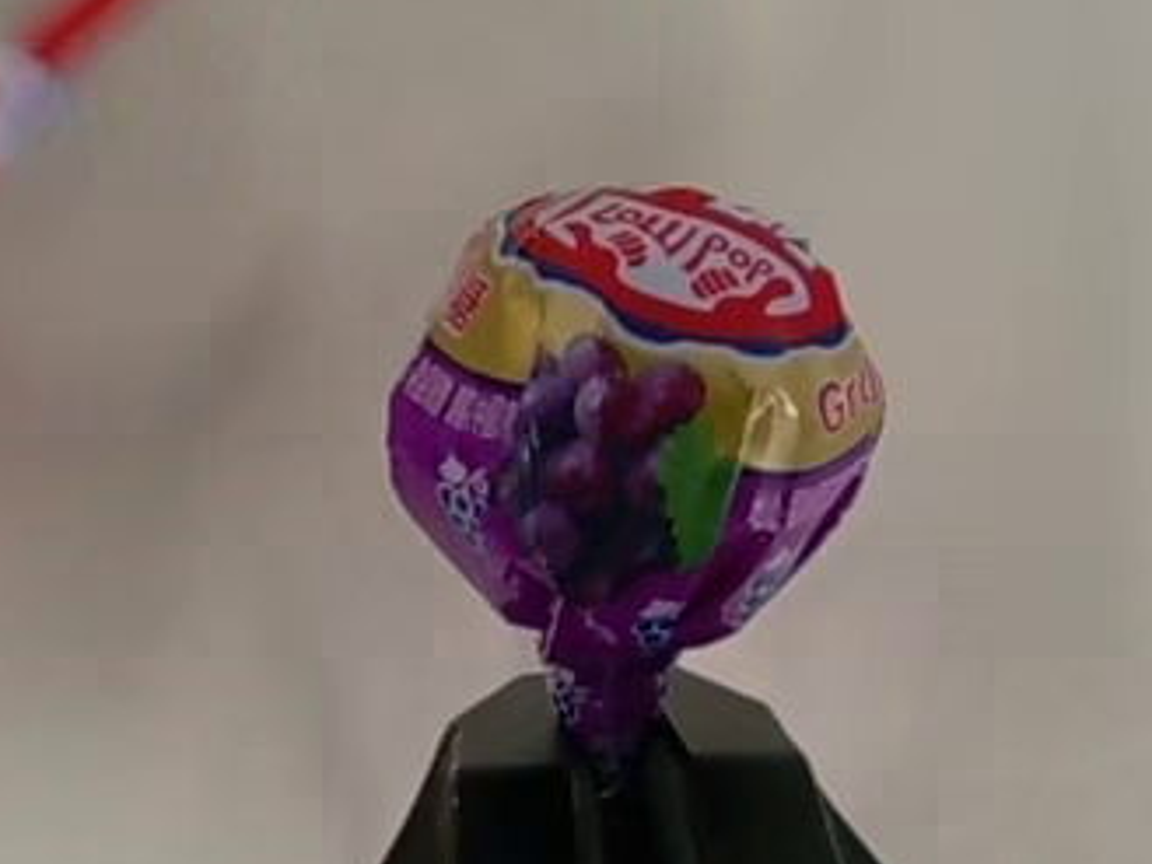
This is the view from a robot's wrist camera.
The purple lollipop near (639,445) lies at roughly 8.3 centimeters from the camera.
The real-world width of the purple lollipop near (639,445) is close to 2.9 centimeters.
